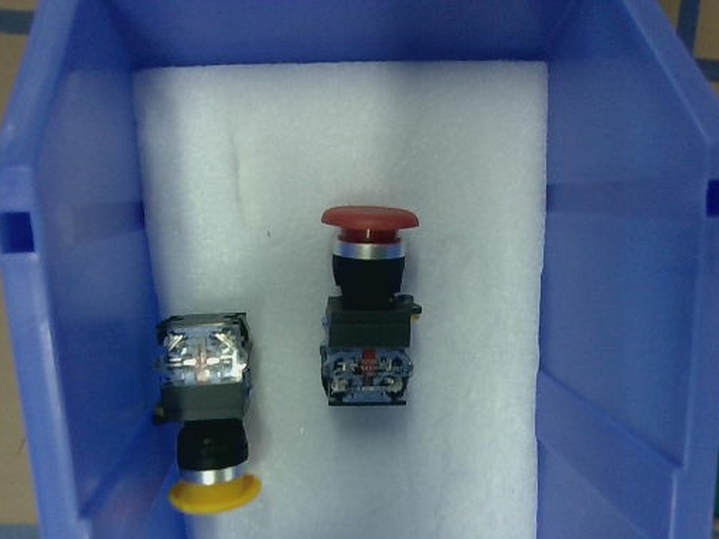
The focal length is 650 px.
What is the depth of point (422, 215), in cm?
27.5
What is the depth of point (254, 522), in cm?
29.3
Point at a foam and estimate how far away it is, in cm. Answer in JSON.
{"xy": [394, 512], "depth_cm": 30.0}
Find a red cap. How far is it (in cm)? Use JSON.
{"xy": [363, 222], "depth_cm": 24.6}
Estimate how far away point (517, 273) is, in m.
0.284
